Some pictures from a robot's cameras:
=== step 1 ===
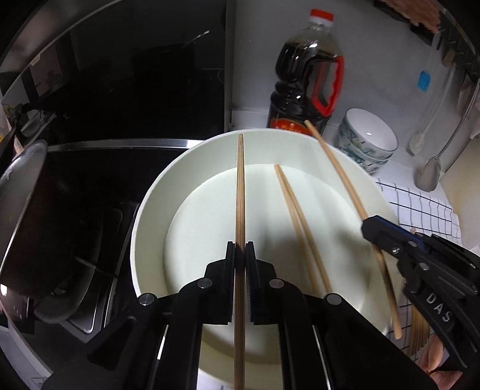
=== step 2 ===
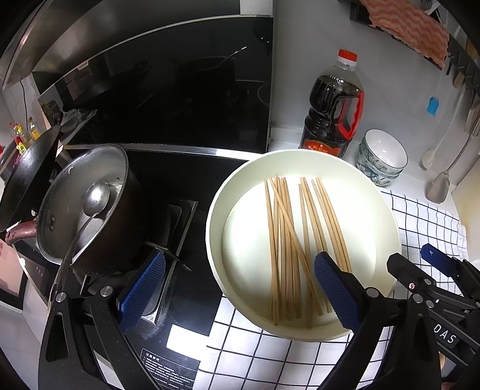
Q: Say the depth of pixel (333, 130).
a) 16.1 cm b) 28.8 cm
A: b
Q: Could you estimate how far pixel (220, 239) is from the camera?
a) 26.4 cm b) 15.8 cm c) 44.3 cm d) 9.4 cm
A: a
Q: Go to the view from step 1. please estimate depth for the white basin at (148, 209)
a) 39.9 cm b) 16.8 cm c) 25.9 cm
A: b
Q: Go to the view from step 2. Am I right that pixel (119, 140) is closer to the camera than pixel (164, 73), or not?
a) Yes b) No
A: b
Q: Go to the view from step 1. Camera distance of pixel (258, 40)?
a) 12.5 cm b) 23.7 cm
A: b
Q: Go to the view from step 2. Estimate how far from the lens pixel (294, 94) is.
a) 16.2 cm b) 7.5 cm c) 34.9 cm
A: c
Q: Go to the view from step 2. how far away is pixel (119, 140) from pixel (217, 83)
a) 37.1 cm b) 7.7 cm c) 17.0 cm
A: a
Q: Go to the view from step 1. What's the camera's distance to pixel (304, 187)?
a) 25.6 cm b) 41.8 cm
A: a
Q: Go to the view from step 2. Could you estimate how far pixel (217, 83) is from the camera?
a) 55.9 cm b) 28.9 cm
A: b
